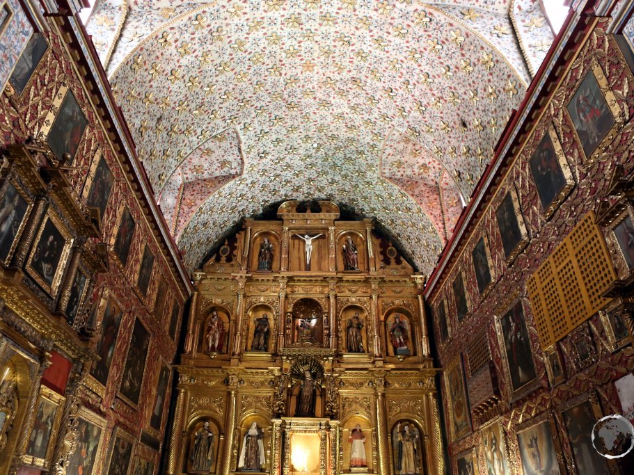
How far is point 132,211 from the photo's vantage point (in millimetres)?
11310

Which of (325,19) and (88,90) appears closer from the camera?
(88,90)

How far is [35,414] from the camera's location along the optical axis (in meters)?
7.21

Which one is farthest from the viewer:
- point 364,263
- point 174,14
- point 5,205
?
point 364,263

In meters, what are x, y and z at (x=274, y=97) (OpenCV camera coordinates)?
(-1.21, -3.99, 14.12)

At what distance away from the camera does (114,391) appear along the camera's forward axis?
415 inches

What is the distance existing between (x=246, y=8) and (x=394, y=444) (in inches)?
500

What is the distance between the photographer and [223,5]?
36.8 ft

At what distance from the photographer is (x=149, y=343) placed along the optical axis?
1303cm

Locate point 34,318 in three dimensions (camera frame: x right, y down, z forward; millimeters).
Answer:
(-4026, 1150, 7050)

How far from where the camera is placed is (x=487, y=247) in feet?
37.5

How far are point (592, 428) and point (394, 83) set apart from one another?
9120 mm

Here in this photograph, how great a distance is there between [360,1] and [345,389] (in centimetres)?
1112

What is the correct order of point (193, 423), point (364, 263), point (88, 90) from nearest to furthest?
point (88, 90)
point (193, 423)
point (364, 263)

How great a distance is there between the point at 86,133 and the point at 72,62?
1240mm

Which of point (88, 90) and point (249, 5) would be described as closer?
point (88, 90)

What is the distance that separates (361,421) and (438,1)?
11903mm

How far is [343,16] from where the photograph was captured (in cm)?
1184

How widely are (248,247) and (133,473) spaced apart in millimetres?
8393

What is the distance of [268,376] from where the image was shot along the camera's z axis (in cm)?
1583

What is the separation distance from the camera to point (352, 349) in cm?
1652

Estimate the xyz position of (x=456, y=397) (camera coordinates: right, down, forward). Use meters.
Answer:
(3.89, 4.45, 13.91)

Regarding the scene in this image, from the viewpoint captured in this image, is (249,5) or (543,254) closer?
(543,254)
